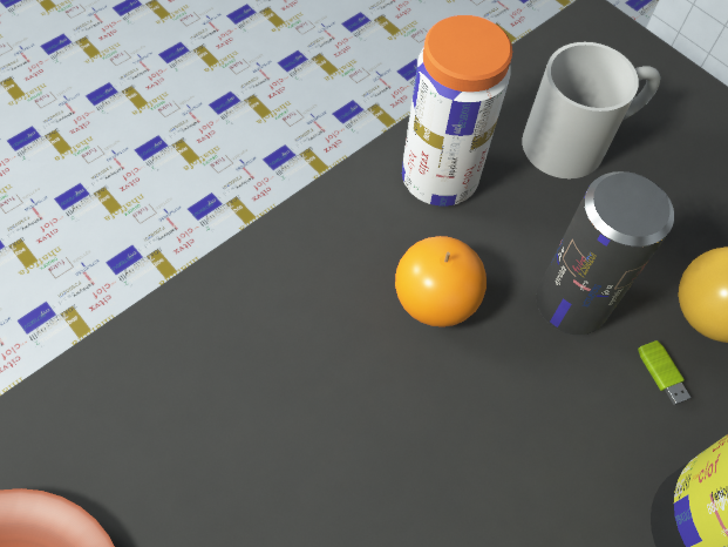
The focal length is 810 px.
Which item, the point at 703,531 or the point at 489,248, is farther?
the point at 489,248

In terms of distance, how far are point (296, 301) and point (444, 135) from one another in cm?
16.0

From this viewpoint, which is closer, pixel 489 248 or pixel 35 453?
pixel 35 453

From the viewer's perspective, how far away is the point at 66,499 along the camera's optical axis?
50.2 cm

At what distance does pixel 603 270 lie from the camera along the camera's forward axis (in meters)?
0.505

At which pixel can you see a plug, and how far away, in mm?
(664, 371), 572 mm

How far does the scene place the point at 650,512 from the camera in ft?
1.750

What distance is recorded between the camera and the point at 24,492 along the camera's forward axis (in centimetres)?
50.3

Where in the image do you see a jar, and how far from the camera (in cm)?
[455, 108], 53.0 cm

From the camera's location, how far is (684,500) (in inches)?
18.98

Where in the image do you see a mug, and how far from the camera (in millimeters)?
[577, 128], 602 millimeters

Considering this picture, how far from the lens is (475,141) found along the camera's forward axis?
1.851 feet

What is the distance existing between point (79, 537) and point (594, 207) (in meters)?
0.369

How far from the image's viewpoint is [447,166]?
58.5 centimetres

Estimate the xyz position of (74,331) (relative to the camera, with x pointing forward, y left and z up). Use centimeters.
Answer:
(124.8, 44.8, -9.0)

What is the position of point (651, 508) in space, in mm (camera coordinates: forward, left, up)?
(534, -185, -151)

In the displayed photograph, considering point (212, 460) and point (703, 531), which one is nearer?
point (703, 531)

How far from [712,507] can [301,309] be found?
0.290 meters

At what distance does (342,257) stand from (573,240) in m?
0.179

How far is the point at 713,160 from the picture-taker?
672mm
